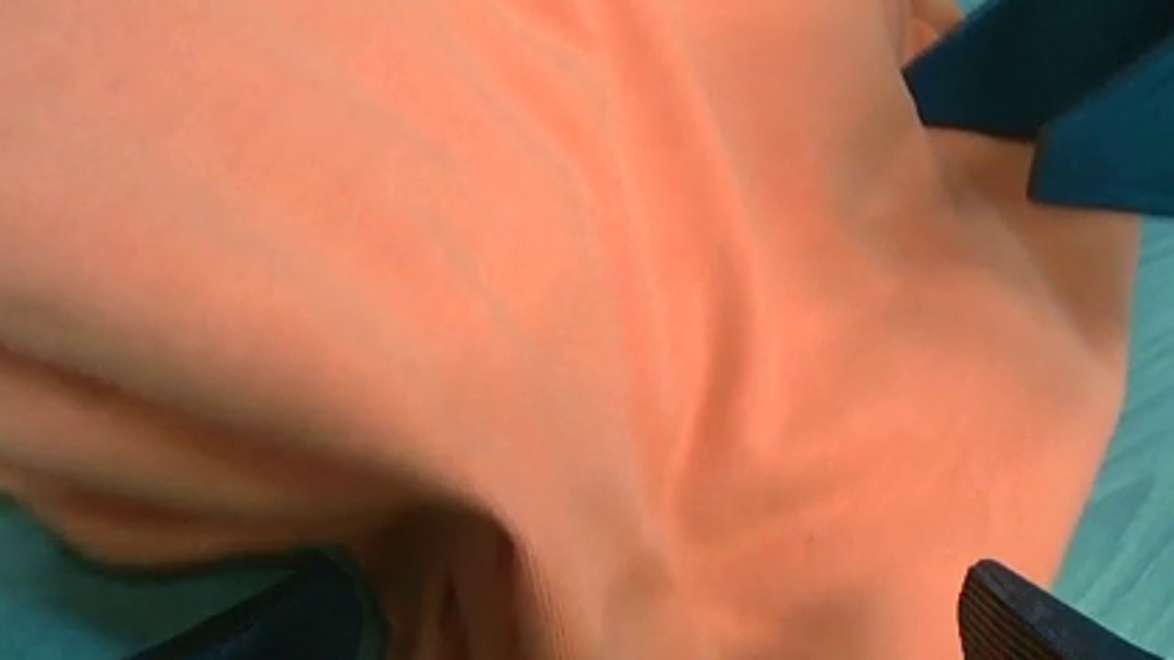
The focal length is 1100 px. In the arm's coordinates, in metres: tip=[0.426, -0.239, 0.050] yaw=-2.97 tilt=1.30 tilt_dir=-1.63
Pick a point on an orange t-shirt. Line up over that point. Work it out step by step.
Orange t-shirt: at (582, 325)
Going straight down, the gripper lands at: (645, 589)
Offset right in the image ≈ -0.019 m
Offset up in the image ≈ 0.030 m
Image right, in the arm's axes = (cos(yaw), sin(yaw)) = (cos(-2.97), sin(-2.97)) = (-0.985, -0.171)
Image up, in the arm's axes = (-sin(yaw), cos(yaw)) = (0.171, -0.985)
Move = offset right * image right + offset up * image up = -0.019 * (-0.985, -0.171) + 0.030 * (0.171, -0.985) = (0.024, -0.026) m
Target = tip + move = (0.426, -0.239) + (0.024, -0.026) = (0.450, -0.265) m
Distance to move = sqrt(0.024^2 + (-0.026)^2) = 0.035 m
Already lined up (within 0.02 m)? 0.035 >= 0.02, so no
